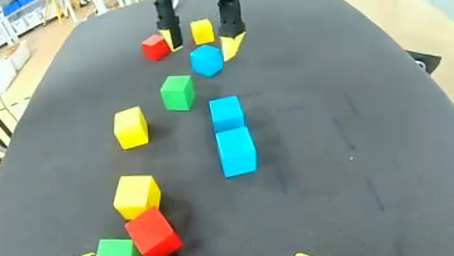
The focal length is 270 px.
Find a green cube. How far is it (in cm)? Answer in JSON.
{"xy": [176, 90], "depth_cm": 29.2}
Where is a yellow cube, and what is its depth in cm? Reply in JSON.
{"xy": [130, 129], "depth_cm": 27.2}
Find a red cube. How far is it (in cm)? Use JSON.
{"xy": [151, 231], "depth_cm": 19.4}
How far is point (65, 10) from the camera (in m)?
3.264
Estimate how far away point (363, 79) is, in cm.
30.0
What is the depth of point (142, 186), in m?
0.219
